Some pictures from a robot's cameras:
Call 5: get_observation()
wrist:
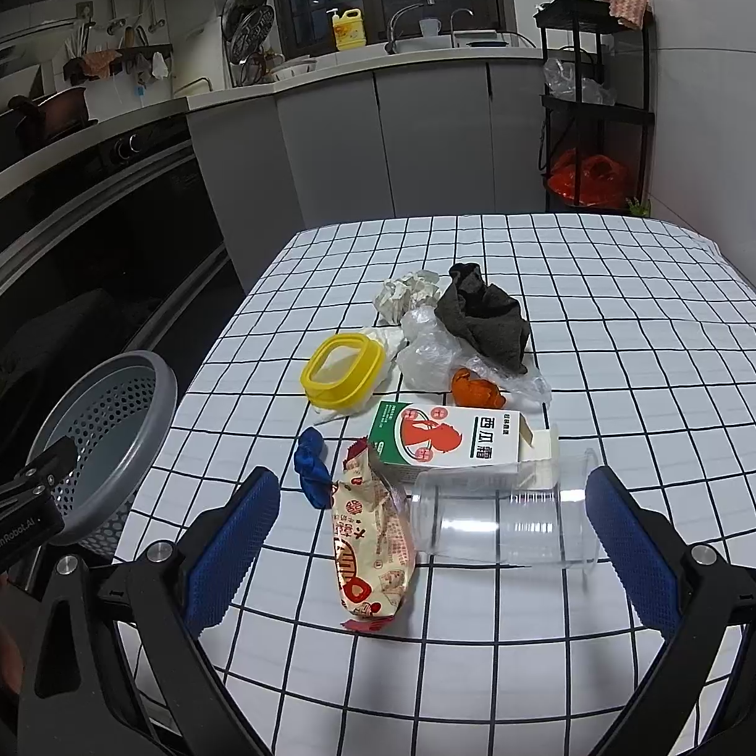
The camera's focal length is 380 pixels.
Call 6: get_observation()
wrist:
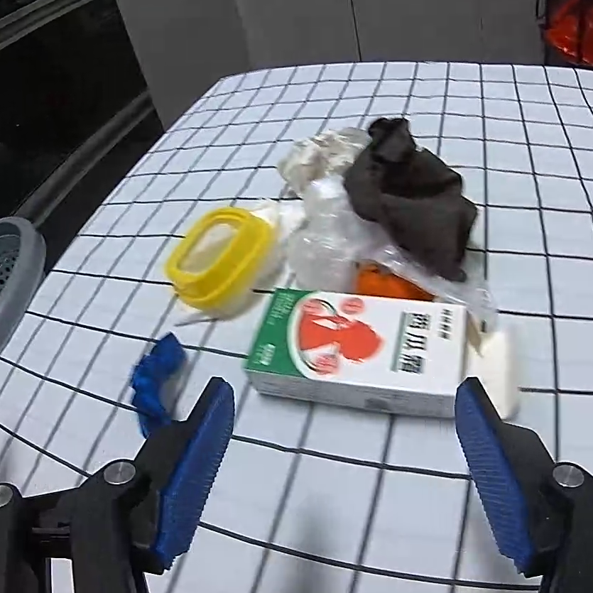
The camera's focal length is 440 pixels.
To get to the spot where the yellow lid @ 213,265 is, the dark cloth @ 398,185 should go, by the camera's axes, 10.4 centimetres to the left, 4.3 centimetres down and 1.1 centimetres forward.
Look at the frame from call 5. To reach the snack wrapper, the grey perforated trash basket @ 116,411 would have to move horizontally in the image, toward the right.
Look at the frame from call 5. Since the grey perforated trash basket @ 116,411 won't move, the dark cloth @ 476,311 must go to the left in the image to meet it.
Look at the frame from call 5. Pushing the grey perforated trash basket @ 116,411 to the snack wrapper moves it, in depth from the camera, closer
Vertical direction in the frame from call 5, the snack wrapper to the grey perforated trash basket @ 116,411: up.
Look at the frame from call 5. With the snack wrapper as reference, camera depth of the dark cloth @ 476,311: farther.
